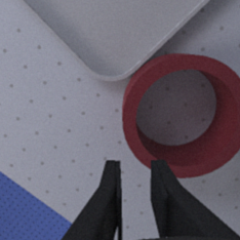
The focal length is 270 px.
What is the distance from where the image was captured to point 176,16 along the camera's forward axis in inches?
9.04

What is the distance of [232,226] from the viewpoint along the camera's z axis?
28.5 cm

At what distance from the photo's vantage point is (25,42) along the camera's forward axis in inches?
9.40

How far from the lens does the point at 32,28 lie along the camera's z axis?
0.236 metres

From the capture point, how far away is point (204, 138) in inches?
9.76

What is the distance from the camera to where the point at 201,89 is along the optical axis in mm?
248
